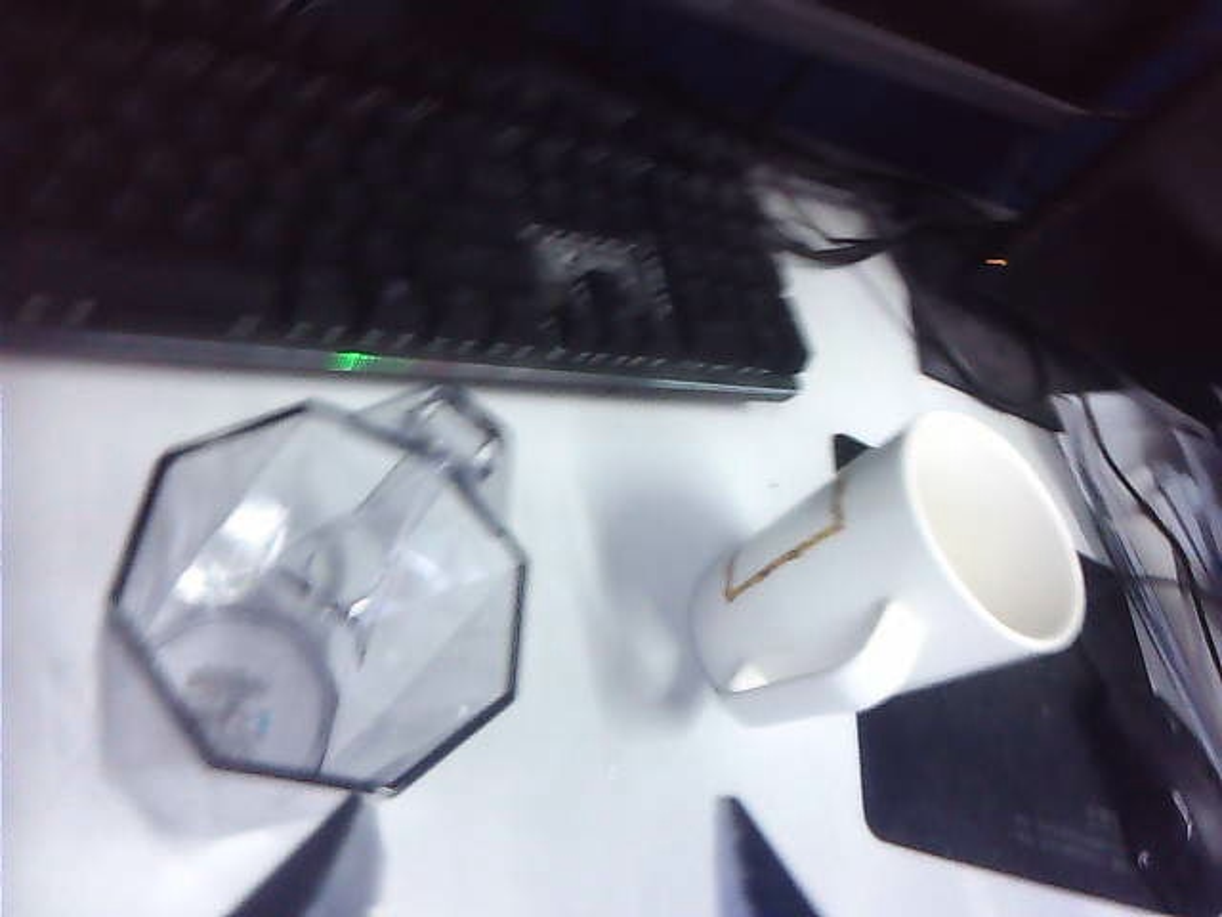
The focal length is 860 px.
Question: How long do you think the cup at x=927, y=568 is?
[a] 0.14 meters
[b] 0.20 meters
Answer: [a] 0.14 meters

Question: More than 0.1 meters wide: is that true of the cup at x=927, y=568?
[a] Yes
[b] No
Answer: [b] No

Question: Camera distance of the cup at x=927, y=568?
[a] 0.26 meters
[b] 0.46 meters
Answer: [a] 0.26 meters

